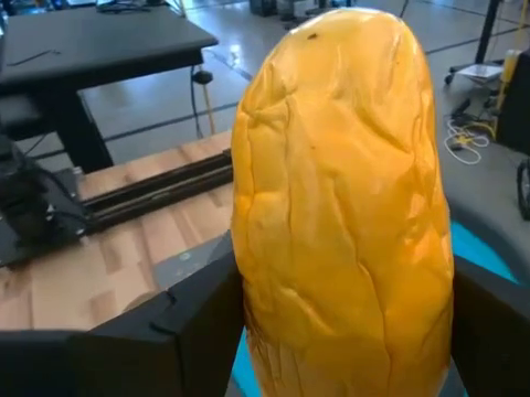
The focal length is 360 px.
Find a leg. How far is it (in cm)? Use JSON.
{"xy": [64, 108], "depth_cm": 79.4}
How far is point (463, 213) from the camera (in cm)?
25.9
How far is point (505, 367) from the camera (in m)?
0.07
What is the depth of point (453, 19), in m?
4.64
